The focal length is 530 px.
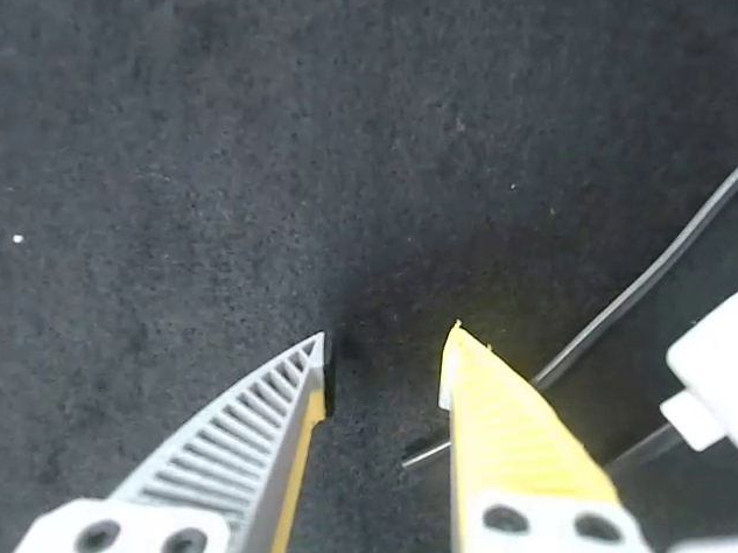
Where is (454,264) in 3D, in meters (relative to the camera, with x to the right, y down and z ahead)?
(0.019, -0.003, 0.121)

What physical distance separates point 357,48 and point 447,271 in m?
0.05

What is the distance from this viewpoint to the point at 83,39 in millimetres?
115

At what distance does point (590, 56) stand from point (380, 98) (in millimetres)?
43

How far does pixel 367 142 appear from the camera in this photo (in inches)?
4.56

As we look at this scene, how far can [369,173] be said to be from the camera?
11.8 cm

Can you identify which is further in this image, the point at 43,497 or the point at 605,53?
the point at 43,497

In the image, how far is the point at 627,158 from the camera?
0.370 ft

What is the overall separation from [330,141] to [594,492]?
0.272 ft

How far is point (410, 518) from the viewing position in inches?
5.47

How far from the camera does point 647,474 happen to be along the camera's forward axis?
0.13 metres

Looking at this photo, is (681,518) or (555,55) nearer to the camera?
(555,55)

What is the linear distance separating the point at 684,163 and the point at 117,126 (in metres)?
0.12

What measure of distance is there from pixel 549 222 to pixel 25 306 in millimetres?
129

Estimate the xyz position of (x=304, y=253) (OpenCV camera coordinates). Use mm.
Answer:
(-15, -5, 123)

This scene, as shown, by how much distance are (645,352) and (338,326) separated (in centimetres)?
7.1

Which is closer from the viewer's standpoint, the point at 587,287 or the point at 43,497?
the point at 587,287

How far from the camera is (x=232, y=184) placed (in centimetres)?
12.1

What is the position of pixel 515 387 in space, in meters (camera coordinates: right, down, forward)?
(0.028, 0.021, 0.102)

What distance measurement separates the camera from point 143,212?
0.407 feet

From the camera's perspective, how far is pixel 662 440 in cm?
12.8
